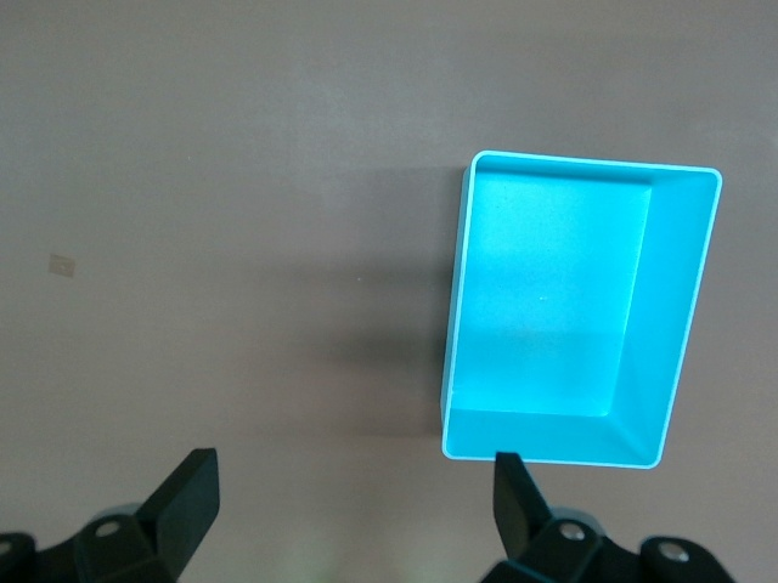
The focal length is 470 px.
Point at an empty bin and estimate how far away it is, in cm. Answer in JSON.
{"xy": [570, 316], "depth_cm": 57.2}
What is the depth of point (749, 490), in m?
0.63
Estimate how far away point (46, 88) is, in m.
0.51
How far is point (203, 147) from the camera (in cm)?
52.6
